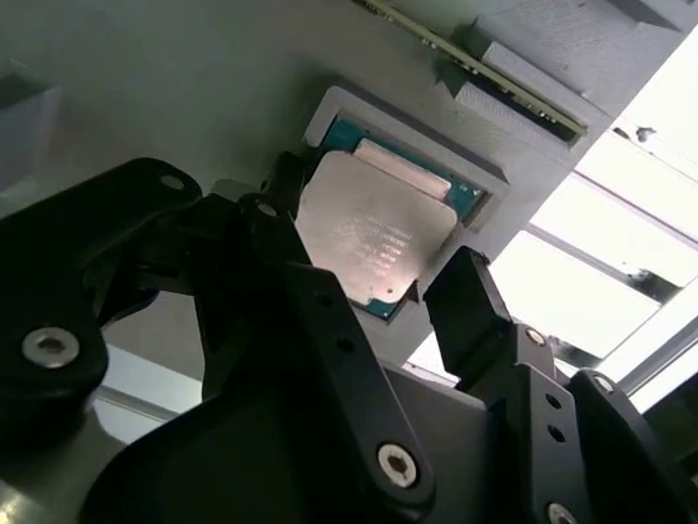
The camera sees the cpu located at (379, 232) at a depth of 144 mm.
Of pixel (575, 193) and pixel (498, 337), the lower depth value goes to pixel (498, 337).
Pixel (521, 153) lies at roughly 142 mm from the camera.
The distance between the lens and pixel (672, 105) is 142 mm.
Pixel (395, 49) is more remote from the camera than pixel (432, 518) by 65 mm.
